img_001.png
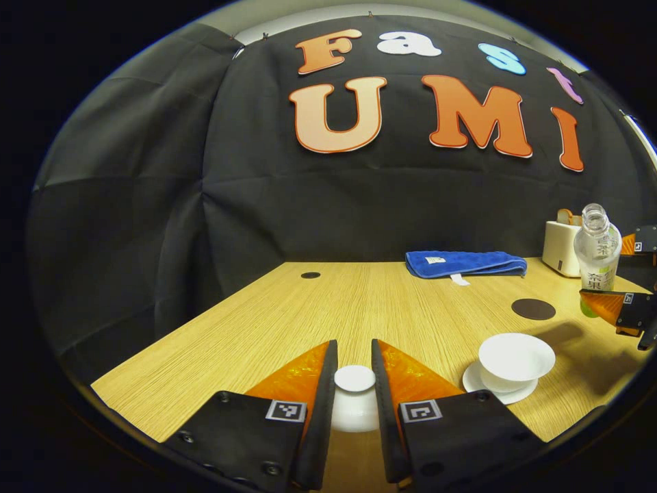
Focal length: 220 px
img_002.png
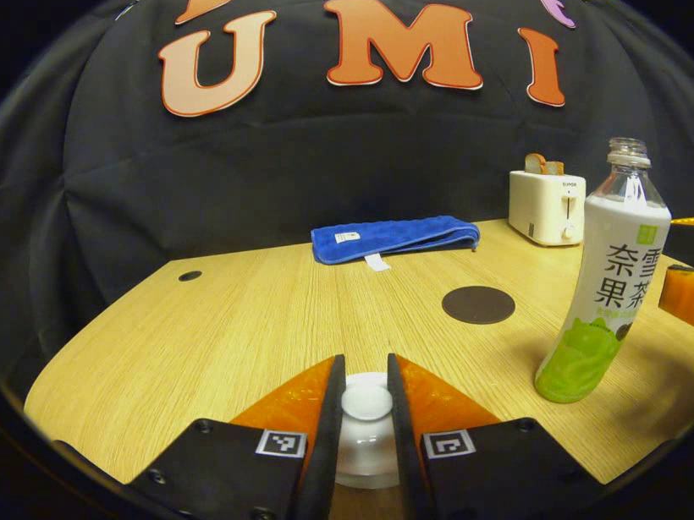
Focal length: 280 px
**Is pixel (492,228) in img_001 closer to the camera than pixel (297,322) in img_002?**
No.

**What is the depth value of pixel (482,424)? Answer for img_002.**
Roughly 7.4 centimetres.

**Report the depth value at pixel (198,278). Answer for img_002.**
Roughly 51.6 centimetres.

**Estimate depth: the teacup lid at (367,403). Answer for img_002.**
Roughly 10.5 centimetres.

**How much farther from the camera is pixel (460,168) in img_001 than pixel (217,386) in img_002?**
30.6 centimetres.

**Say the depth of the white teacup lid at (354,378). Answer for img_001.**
Roughly 9.5 centimetres.

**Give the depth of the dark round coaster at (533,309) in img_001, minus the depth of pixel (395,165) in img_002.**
-30.6 centimetres.

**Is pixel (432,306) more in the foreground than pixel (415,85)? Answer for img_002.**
Yes.

